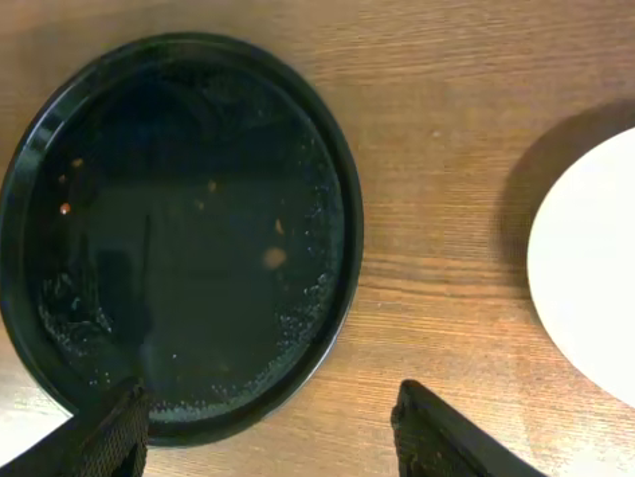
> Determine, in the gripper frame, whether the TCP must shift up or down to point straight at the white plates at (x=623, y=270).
Down
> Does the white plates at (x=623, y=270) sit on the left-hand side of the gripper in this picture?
No
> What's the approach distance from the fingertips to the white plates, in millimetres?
187 millimetres
